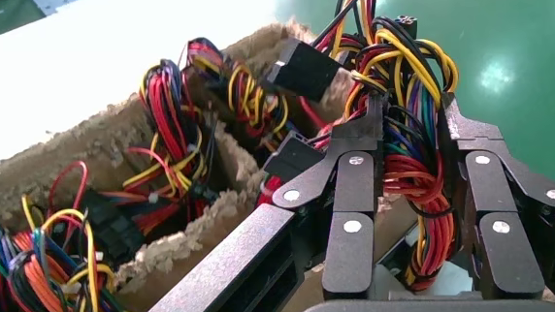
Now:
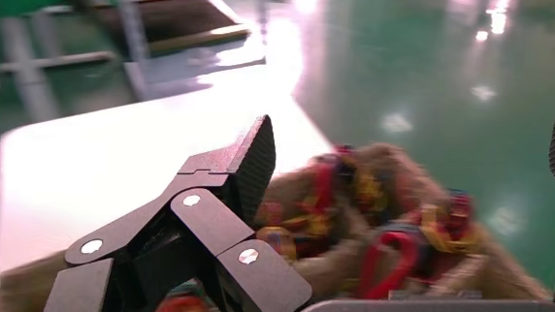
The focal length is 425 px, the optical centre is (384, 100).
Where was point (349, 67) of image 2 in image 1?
out of view
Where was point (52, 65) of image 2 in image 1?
out of view
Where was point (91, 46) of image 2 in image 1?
out of view
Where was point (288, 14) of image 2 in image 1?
out of view
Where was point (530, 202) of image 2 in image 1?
[517, 60]
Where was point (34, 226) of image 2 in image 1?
out of view
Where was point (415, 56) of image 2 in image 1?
out of view
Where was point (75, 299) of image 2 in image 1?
on the gripper
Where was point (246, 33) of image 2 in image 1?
out of view
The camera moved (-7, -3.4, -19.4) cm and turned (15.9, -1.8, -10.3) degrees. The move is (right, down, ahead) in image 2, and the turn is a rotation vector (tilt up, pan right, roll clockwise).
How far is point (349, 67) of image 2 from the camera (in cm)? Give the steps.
Same point in image 1: out of view, so can't triangulate
Depth by eye: about 270.0 cm
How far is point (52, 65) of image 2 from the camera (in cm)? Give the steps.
Same point in image 1: out of view, so can't triangulate
Depth by eye: about 222.0 cm
